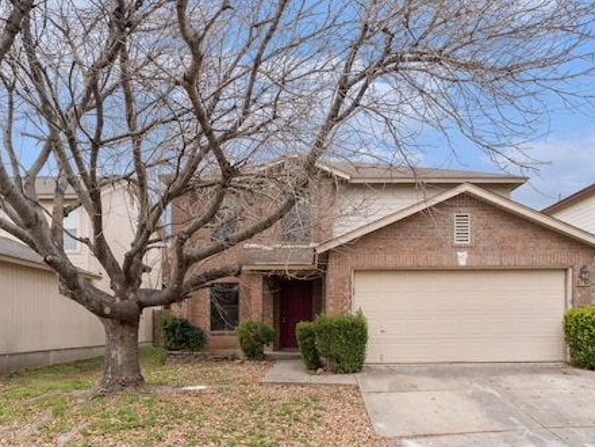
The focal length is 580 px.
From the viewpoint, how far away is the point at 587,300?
12.0 m

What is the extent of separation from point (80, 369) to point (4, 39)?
9896mm

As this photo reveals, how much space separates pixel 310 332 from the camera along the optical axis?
38.6 ft

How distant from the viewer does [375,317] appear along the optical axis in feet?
40.2

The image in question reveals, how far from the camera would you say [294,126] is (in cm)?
698

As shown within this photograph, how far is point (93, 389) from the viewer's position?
945 centimetres

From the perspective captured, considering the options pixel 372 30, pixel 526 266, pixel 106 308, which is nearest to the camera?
pixel 372 30

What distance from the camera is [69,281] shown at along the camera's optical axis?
8.33m

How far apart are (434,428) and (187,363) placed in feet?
28.8

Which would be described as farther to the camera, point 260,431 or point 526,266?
point 526,266

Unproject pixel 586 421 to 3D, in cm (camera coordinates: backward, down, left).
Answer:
(-767, 266, -388)

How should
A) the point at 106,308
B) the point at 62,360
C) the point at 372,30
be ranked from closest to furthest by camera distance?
the point at 372,30
the point at 106,308
the point at 62,360

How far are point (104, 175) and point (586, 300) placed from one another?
32.2ft

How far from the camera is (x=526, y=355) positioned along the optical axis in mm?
12063

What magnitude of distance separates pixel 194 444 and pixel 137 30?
16.6 ft

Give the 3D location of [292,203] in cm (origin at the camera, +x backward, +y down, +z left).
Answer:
(-806, -27, 6)

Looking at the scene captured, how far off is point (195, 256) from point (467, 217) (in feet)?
20.6

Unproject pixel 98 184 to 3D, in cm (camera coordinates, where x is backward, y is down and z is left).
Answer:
(-850, -56, 289)

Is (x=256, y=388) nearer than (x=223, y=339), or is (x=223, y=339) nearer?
(x=256, y=388)

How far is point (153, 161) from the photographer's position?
827cm

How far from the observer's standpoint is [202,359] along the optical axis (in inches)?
602

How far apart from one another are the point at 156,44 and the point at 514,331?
908 cm

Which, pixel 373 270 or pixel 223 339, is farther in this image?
pixel 223 339
